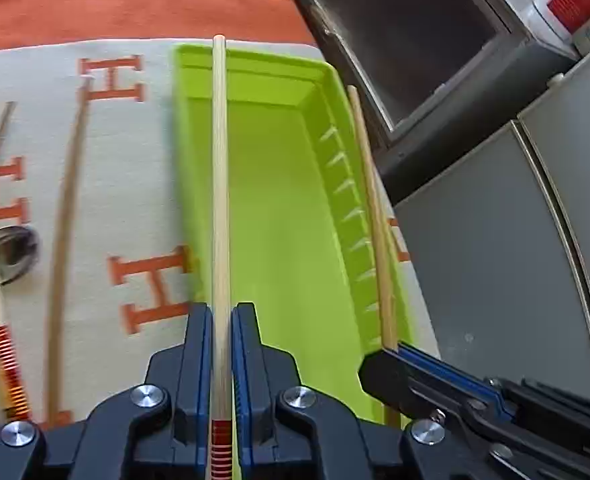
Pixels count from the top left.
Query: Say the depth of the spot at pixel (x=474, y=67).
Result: 532 mm
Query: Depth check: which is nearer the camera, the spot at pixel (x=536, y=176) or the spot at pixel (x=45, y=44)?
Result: The spot at pixel (x=45, y=44)
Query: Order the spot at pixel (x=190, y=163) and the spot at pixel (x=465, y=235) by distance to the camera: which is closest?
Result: The spot at pixel (x=190, y=163)
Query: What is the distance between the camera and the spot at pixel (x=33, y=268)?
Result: 188 mm
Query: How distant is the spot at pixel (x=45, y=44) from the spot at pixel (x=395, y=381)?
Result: 300 mm
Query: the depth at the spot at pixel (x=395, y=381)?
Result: 137 mm
